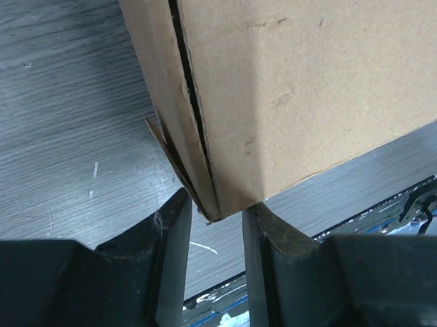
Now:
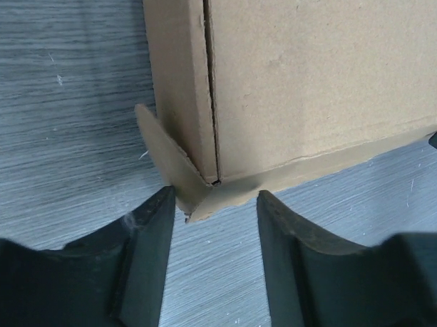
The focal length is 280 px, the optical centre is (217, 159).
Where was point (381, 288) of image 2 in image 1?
on the gripper
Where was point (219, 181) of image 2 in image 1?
moved
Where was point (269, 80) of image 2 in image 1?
moved
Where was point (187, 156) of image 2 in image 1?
moved
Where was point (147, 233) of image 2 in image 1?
on the gripper
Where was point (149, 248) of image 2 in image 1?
on the gripper
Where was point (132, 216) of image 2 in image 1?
on the gripper
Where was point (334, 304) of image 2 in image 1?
on the gripper
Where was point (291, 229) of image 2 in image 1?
on the gripper
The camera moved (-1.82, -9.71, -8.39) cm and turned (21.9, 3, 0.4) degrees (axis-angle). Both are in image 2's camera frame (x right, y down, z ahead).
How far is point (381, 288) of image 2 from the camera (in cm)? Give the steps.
Match in image 1: it moves with the camera, so can't triangulate
Estimated depth ~ 4.2 cm
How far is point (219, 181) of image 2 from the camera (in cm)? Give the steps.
Match in image 1: it moved, so can't triangulate
Estimated depth ~ 11.3 cm
